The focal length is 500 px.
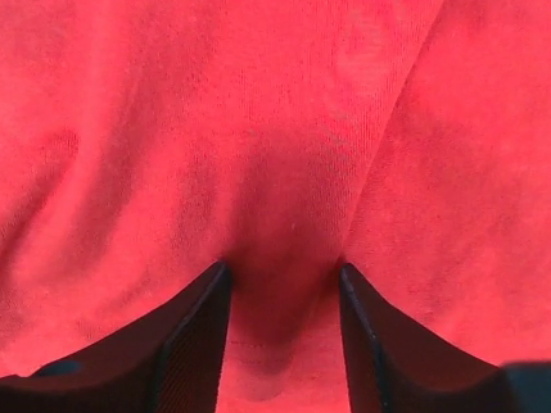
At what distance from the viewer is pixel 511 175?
0.131m

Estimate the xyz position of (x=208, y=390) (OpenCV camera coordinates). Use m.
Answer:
(-0.015, 0.041, 0.113)

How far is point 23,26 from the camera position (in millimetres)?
128

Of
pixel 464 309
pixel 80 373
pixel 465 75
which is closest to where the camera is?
pixel 80 373

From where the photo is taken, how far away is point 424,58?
121 millimetres

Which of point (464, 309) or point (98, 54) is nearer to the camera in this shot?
point (98, 54)

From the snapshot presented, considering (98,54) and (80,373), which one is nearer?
(80,373)

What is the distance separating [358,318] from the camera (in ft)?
0.330

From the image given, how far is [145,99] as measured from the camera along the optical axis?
5.17 inches

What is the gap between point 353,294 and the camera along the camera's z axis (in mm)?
116

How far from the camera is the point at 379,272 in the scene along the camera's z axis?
147 millimetres

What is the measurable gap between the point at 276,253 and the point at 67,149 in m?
0.064

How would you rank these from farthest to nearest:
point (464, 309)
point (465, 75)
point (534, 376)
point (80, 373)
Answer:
1. point (464, 309)
2. point (465, 75)
3. point (80, 373)
4. point (534, 376)

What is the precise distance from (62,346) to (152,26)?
0.358 ft

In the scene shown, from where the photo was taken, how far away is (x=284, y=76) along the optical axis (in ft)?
0.409

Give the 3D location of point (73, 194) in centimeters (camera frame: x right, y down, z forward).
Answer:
(-5.6, -0.3, 14.3)

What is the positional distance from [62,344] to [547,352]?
0.157 meters

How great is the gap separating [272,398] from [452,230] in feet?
0.276

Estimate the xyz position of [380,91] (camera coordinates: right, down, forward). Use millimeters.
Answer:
(26, -29, 125)

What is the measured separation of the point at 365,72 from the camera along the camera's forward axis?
0.123m

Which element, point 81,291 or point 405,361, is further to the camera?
point 81,291

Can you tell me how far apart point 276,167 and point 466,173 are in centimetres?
5.1
